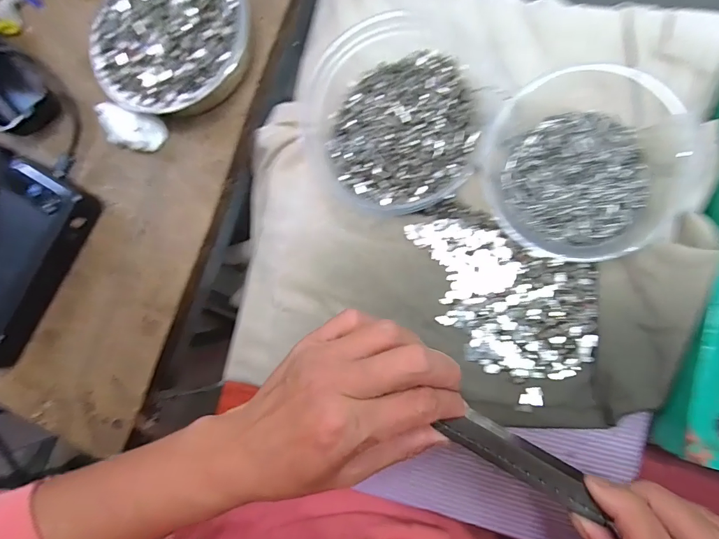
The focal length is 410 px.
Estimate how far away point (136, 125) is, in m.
0.299
